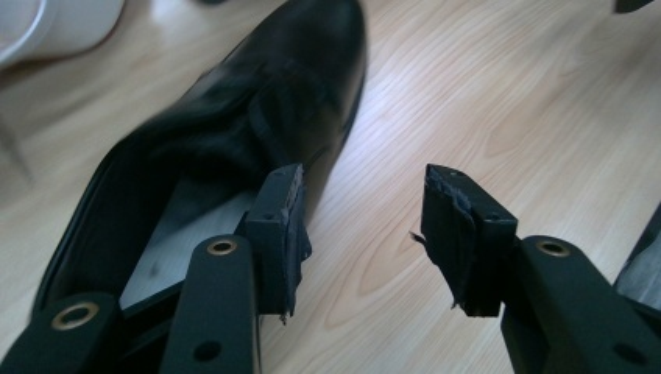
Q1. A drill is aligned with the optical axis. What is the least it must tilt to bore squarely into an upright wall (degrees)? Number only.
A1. 68

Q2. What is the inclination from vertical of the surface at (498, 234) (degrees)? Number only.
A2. 46

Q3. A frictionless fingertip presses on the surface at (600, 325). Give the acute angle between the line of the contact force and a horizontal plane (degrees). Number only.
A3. 43

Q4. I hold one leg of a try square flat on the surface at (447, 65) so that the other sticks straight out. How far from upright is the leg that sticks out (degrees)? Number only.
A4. 0

